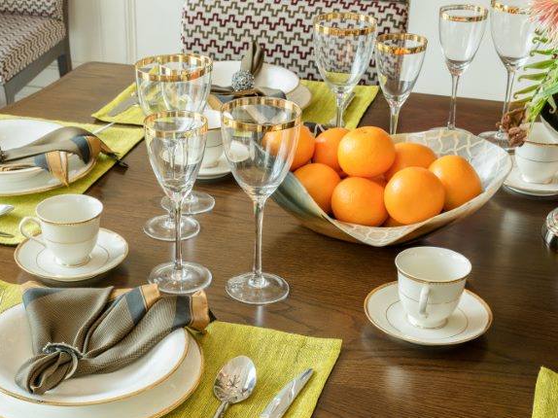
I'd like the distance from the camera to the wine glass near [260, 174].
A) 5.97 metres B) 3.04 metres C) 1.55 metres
C)
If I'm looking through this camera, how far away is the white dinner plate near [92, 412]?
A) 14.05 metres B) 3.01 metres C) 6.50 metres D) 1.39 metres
D)
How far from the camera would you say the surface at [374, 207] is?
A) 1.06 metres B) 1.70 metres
B)
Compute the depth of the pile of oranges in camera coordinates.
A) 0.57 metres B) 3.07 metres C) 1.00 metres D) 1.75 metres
D)
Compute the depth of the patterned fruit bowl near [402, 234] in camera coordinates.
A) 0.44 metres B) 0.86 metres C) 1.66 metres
C)
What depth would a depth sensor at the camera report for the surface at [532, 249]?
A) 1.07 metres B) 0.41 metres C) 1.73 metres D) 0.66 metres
C)
